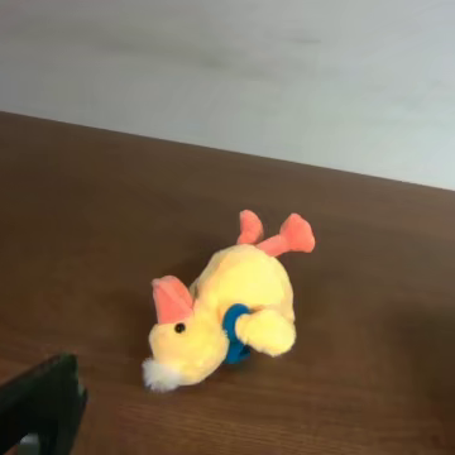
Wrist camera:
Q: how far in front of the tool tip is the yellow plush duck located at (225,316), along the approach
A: 5.7 in
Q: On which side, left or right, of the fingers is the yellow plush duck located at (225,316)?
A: left
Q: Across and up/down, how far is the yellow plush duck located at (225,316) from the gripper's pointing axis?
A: left: 1.5 in, down: 3.8 in
